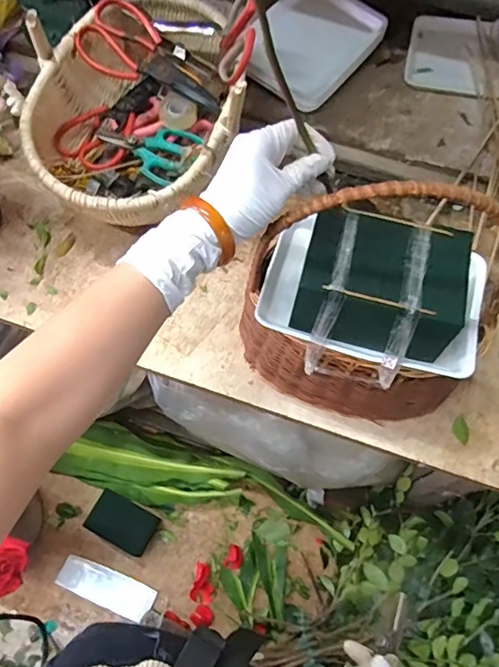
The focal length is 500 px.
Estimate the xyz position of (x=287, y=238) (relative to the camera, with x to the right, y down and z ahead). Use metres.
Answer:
(0.042, -0.107, 0.590)

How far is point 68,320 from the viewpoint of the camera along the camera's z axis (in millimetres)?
341

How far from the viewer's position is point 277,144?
42.8cm

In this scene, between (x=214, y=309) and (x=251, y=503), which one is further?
(x=251, y=503)

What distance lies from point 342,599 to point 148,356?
0.56m

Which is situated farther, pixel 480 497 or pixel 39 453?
pixel 480 497

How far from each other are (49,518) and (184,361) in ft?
1.70

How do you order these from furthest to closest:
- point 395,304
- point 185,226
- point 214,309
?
point 214,309 > point 395,304 > point 185,226

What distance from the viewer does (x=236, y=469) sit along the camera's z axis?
93.7cm

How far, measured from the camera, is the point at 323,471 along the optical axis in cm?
85.4

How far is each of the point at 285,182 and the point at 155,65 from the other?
0.41 m

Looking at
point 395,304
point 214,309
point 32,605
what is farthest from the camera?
point 32,605

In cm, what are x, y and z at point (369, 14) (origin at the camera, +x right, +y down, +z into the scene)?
(19.8, -52.5, 89.5)

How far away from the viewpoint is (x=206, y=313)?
0.70 m

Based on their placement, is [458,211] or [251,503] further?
[251,503]

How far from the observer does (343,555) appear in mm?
922

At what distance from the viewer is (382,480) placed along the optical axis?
0.88 m

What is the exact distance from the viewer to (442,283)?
0.48 meters

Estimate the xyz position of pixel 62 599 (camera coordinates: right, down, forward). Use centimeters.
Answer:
(-34.8, 49.3, 88.7)

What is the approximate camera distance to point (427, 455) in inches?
24.80

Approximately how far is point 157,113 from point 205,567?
2.551 ft

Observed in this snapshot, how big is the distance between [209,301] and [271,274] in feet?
0.54

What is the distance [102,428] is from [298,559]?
18.29 inches
